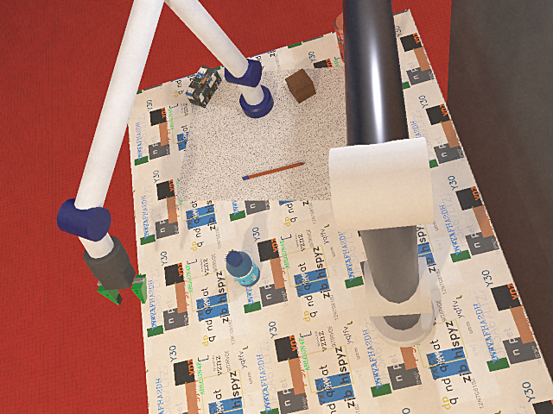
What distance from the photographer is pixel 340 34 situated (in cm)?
130.7

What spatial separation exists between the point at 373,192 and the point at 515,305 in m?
0.641

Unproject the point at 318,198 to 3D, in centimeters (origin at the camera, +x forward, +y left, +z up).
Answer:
(127.6, -9.0, 1.8)

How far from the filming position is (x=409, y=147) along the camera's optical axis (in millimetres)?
597

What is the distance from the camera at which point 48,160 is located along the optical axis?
8.501 feet

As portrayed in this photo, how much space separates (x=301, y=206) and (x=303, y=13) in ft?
5.201

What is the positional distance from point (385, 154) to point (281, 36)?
2.109m

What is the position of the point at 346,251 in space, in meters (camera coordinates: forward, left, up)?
(1.212, -0.144, -0.091)

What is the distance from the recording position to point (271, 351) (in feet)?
3.808

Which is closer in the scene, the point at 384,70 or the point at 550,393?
the point at 384,70

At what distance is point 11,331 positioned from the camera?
89.51 inches

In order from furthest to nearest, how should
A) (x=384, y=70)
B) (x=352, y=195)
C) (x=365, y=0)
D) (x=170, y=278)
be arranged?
(x=170, y=278) > (x=365, y=0) > (x=384, y=70) > (x=352, y=195)

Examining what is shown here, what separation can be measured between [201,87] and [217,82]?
55 millimetres

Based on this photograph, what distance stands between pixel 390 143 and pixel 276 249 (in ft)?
2.195

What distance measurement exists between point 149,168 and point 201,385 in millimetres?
534

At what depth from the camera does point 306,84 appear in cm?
135.2

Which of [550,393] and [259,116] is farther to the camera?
[259,116]

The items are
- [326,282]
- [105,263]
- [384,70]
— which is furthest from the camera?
[326,282]

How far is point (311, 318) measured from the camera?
3.839 ft

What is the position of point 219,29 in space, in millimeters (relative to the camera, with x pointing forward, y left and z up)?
(1121, 109, 336)

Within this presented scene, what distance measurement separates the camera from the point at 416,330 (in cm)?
108.0

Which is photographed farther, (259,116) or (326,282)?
(259,116)

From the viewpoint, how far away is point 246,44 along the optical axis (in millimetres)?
2612
